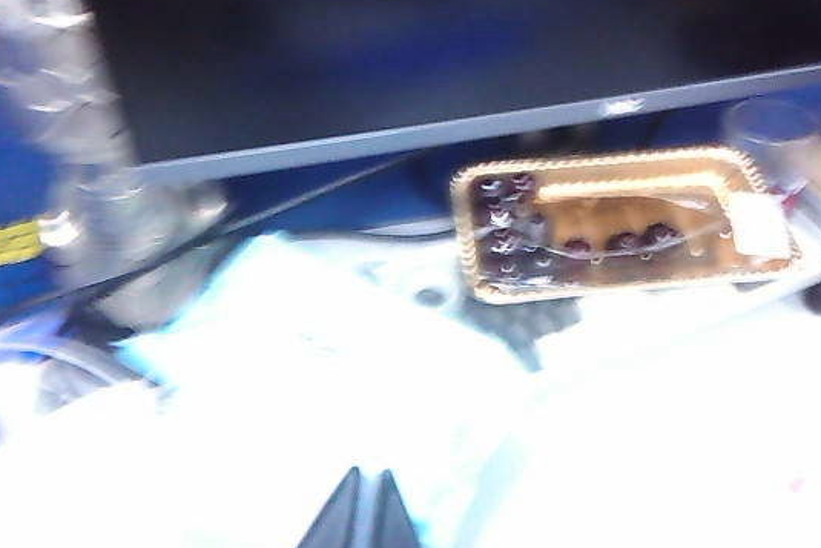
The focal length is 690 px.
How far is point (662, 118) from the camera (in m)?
0.611
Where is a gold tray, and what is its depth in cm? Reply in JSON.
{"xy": [590, 198], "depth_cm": 55.0}
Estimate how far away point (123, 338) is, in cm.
51.0
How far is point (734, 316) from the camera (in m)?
0.535
